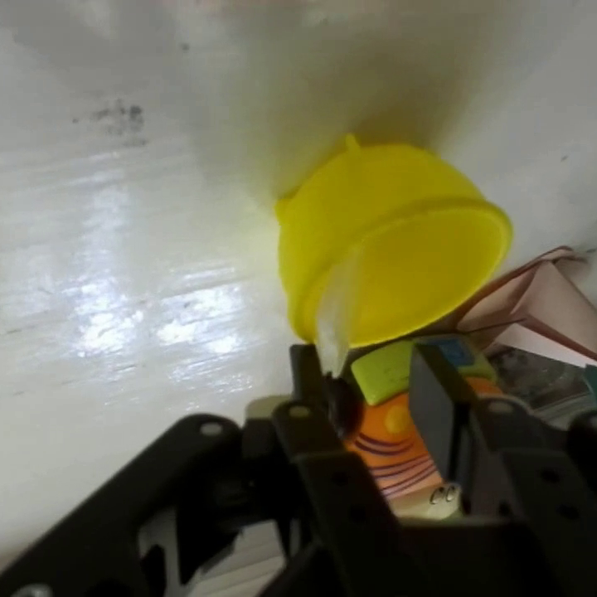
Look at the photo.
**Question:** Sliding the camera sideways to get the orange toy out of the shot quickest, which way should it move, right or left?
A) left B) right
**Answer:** A

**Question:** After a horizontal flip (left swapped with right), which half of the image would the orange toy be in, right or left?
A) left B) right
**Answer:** A

